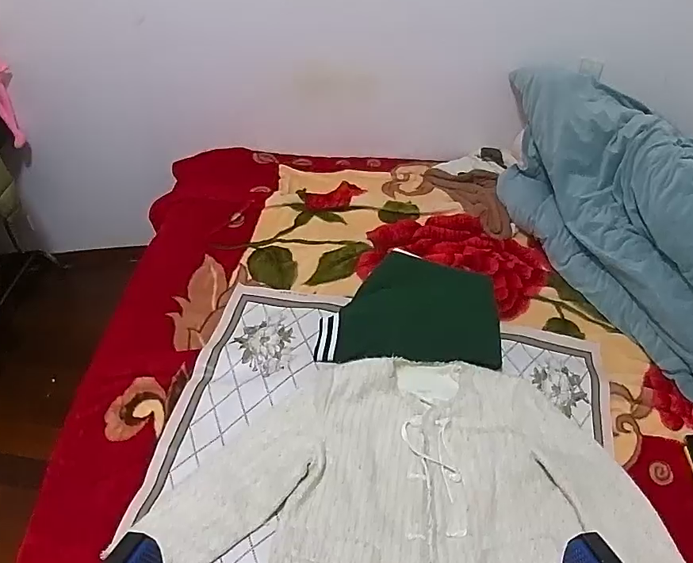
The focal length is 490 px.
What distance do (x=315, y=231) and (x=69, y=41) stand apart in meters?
1.059

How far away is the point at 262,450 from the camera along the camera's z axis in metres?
0.768

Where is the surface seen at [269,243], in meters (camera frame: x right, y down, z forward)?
(-0.191, -0.099, 1.204)

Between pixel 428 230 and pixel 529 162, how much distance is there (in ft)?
1.184

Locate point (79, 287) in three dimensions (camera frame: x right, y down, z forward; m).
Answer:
(-1.048, -0.026, 1.718)

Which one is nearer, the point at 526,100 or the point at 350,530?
the point at 350,530

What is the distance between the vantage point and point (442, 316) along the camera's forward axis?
36.58 inches

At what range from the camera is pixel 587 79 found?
1176 mm

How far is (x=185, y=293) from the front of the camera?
1.061m

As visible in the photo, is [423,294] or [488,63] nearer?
[423,294]

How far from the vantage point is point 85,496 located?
689 mm

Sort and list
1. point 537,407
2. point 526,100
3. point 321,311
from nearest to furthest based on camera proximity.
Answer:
point 537,407 → point 321,311 → point 526,100

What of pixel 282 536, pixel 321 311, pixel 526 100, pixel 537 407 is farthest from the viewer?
pixel 526 100

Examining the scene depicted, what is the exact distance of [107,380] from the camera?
873 mm

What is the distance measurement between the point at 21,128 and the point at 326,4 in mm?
1143

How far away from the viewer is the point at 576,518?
0.643 m

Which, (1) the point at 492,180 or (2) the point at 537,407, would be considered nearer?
(2) the point at 537,407

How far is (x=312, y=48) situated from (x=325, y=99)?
6.77 inches

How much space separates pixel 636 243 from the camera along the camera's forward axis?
97.2 centimetres

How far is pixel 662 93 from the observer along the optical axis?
124.5 centimetres

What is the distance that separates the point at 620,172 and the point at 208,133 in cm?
121.1

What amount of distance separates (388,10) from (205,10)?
0.514 metres

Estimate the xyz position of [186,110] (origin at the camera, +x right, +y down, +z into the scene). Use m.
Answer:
(-0.504, -0.572, 1.444)
